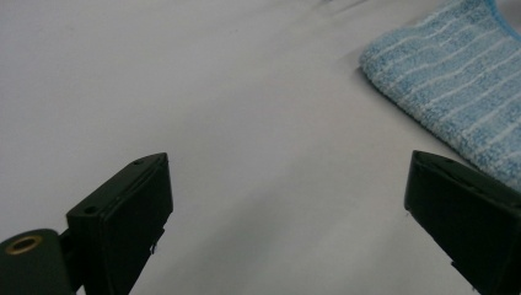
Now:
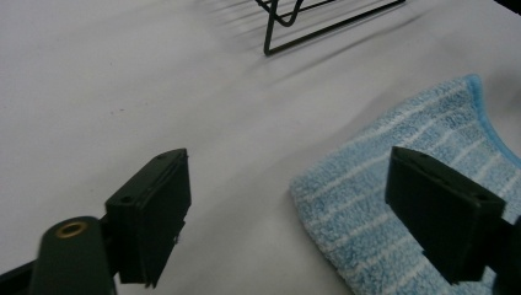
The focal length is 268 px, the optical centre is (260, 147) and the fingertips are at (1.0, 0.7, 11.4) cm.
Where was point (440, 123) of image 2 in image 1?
[462, 21]
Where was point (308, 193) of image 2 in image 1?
[374, 53]
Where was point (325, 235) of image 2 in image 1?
[387, 78]
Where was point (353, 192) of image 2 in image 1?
[403, 53]
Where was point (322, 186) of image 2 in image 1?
[382, 49]
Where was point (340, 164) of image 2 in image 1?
[393, 37]
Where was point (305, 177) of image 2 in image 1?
[371, 44]
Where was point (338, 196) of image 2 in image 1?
[394, 55]
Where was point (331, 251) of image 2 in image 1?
[392, 87]
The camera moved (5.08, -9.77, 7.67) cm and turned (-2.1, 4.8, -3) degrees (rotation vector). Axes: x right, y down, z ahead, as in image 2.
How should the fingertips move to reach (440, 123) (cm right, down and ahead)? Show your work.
In image 1: (462, 21)
Lens distortion: small
Corrected for the turn = (462, 21) rotated by (2.1, -4.8, 3) degrees = (438, 26)
Parallax in y = 26 - 123 = -97 px
Pixels from centre = 26 - 147 = -121 px
Depth = (focal length * move down - pixels from centre * move ahead) / parallax = (268 * (-9.77) - (-121) * 7.67) / (-97) = (-2618.36 - (-928.07)) / (-97) = -1690.29 / (-97) = 17.4 cm
Right of the camera = (x - centre x) * depth / focal length = (440 - 260) * 17.4 / 268 = 11.7 cm
Down from the camera = (y - centre y) * depth / focal length = (123 - 147) * 17.4 / 268 = -1.6 cm
Offset = (right, down, depth) - fingertips = (11.7, -1.6, 17.4) - (1.0, 0.7, 11.4) = (10.7, -2.3, 6.0) cm
Between the fingers? no
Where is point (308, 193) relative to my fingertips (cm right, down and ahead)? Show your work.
In image 1: (374, 53)
Lens distortion: small
Corrected for the turn = (374, 53) rotated by (2.1, -4.8, 3) degrees = (354, 50)
Parallax in y = 50 - 193 = -143 px
Pixels from centre = 50 - 147 = -97 px
Depth = (focal length * move down - pixels from centre * move ahead) / parallax = (268 * (-9.77) - (-97) * 7.67) / (-143) = (-2618.36 - (-743.99)) / (-143) = -1874.37 / (-143) = 13.1 cm
Right of the camera = (x - centre x) * depth / focal length = (308 - 260) * 13.1 / 268 = 2.3 cm
Down from the camera = (y - centre y) * depth / focal length = (193 - 147) * 13.1 / 268 = 2.2 cm
Offset = (right, down, depth) - fingertips = (2.3, 2.2, 13.1) - (1.0, 0.7, 11.4) = (1.3, 1.5, 1.7) cm
Between the fingers? no
